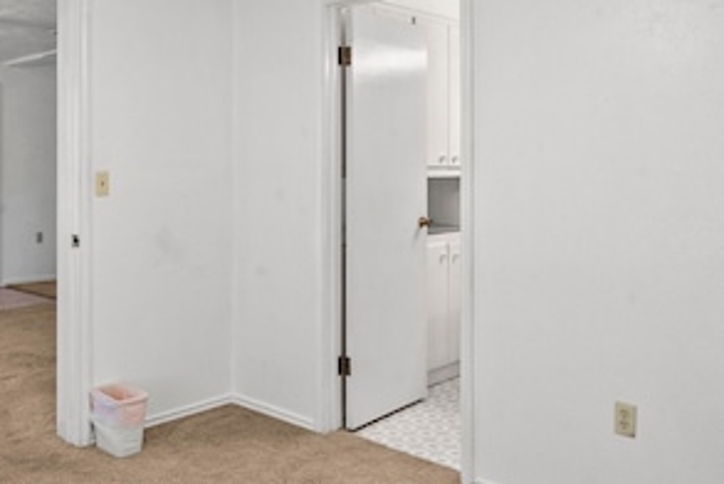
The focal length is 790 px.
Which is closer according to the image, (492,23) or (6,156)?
(492,23)

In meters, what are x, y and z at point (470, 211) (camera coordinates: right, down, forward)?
(0.41, -0.13, 3.15)

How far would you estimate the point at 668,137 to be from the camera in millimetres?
2688

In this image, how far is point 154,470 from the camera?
3229mm

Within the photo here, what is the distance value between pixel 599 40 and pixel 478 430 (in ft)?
5.00

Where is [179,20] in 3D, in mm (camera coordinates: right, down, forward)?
(-892, -1078, 3671)

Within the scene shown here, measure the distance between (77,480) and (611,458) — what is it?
1.96 metres

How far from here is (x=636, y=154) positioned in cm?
276

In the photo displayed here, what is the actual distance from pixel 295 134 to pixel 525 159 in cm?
120

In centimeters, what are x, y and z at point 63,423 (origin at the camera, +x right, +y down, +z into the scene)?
(-135, 81, 351)

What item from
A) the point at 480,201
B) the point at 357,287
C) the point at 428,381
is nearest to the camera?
the point at 480,201

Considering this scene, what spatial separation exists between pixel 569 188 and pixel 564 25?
581 millimetres

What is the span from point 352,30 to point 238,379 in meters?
1.86

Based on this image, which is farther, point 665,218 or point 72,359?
point 72,359

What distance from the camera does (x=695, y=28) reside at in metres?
2.60

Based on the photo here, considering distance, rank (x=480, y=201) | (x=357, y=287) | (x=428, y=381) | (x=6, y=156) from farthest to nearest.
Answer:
1. (x=6, y=156)
2. (x=428, y=381)
3. (x=357, y=287)
4. (x=480, y=201)

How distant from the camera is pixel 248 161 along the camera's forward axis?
3.96m

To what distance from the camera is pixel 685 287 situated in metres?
2.71

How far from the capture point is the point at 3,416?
378cm

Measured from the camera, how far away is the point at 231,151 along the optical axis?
4011 millimetres

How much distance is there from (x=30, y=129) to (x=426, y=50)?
5240 millimetres

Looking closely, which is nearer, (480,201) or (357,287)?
(480,201)

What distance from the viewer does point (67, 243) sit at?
3414 mm
